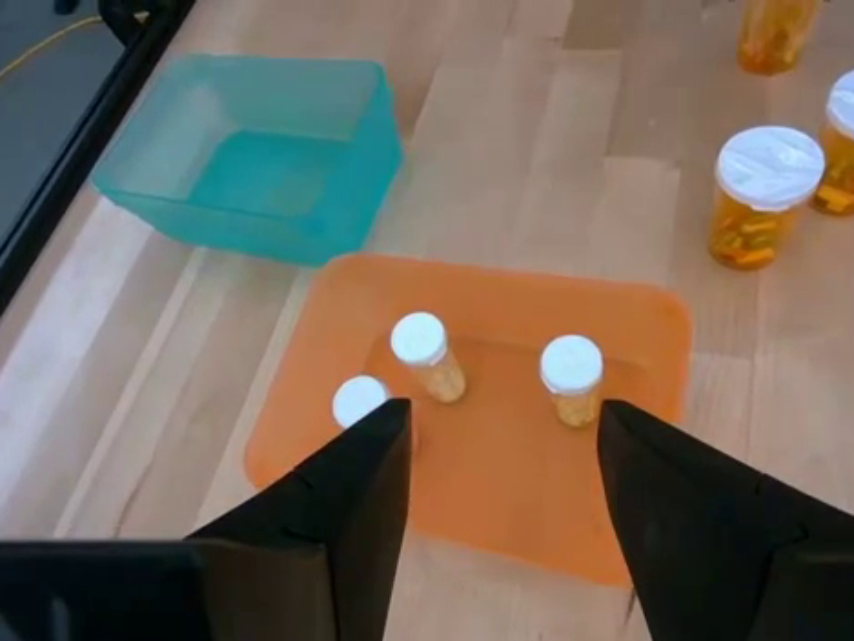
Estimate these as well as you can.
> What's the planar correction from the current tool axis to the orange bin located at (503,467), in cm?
right by 1.8 cm / down by 11.7 cm
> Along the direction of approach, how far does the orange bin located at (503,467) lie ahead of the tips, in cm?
17.3 cm
